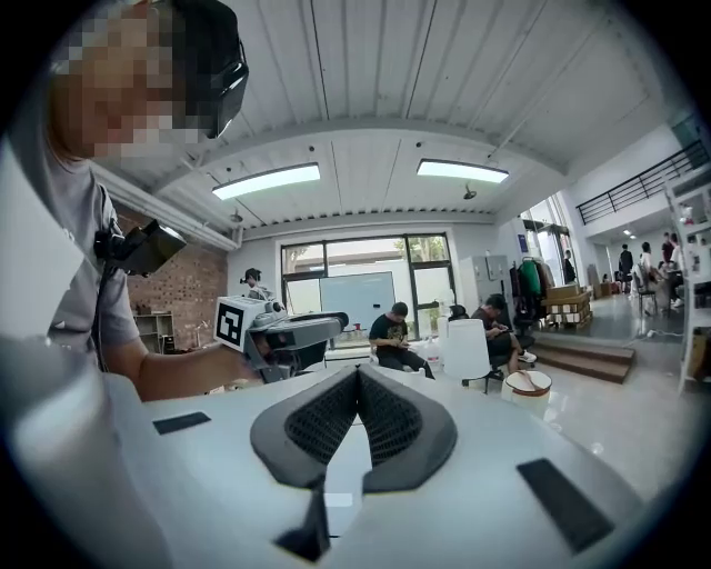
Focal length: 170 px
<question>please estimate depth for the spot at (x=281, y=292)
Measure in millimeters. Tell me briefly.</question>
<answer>Measured from the camera, the spot at (x=281, y=292) is 3148 millimeters away.</answer>
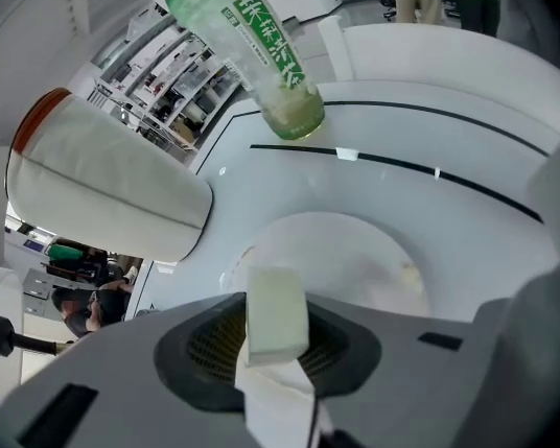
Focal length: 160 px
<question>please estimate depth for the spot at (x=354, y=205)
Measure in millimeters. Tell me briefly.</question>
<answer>Measured from the camera, the spot at (x=354, y=205) is 117 millimeters away.</answer>
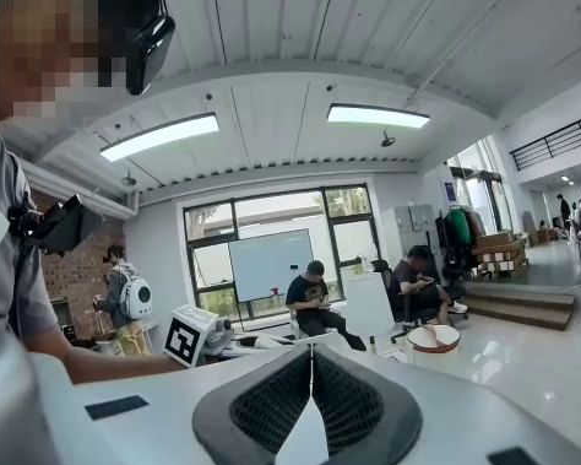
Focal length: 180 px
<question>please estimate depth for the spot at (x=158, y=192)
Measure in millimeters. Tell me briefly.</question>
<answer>Measured from the camera, the spot at (x=158, y=192) is 2928 millimeters away.</answer>
